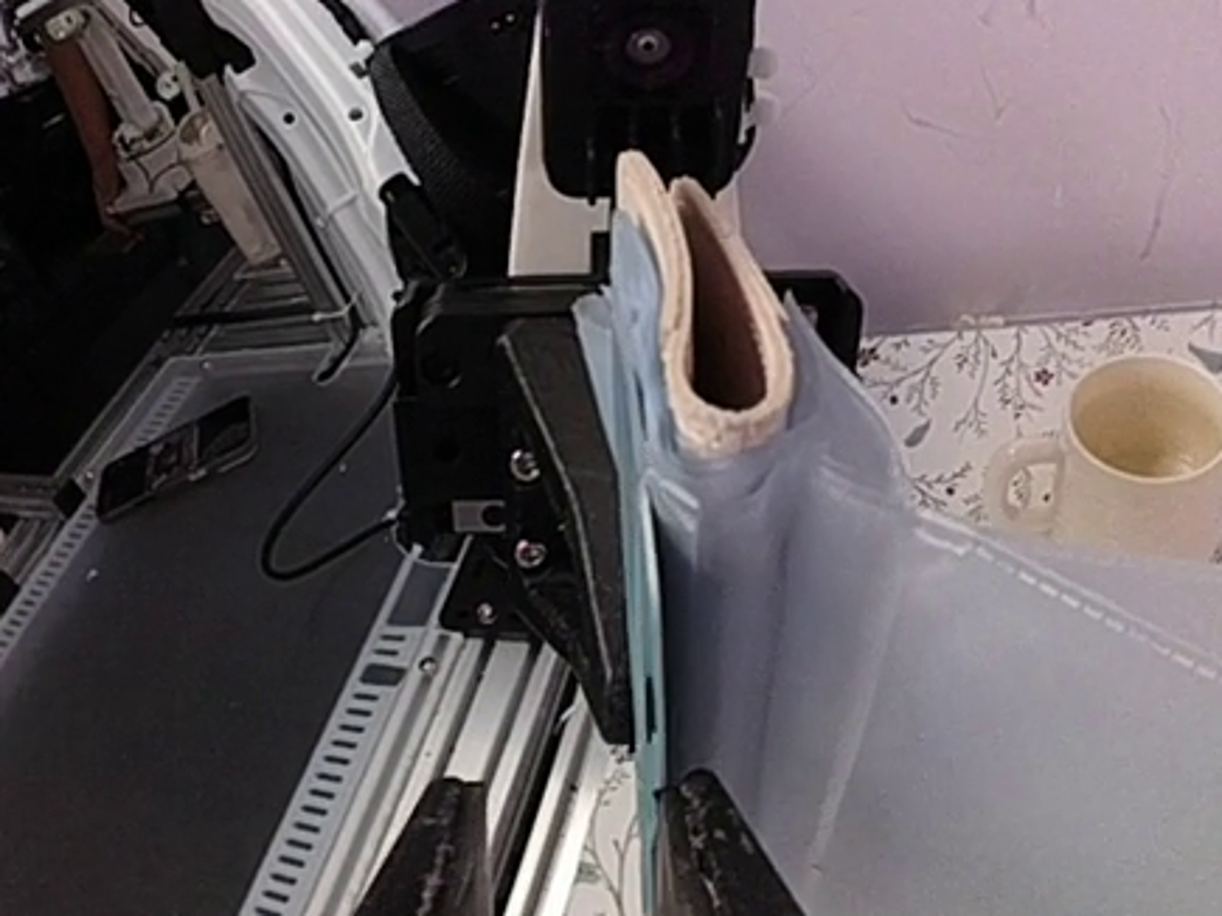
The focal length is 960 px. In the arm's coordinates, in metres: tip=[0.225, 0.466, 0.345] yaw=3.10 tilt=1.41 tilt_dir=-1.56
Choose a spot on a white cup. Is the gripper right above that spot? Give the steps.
White cup: pixel (1144, 448)
Where the gripper would land: below the picture
Offset right in the picture ≈ 0.226 m
Offset up in the picture ≈ 0.265 m
Picture right, in the arm's axes = (cos(yaw), sin(yaw)) = (cos(3.10), sin(3.10)) = (-0.999, 0.042)
Picture up, in the arm's axes = (-sin(yaw), cos(yaw)) = (-0.042, -0.999)
Move = offset right · picture right + offset up · picture up = 0.226 · (-0.999, 0.042) + 0.265 · (-0.042, -0.999) = (-0.237, -0.255) m
New position = tip + move = (0.225, 0.466) + (-0.237, -0.255) = (-0.012, 0.211) m
Length of the move = √((-0.237)² + (-0.255)²) = 0.348 m
Lined up (within 0.02 m)? 0.348 ≥ 0.02, so no
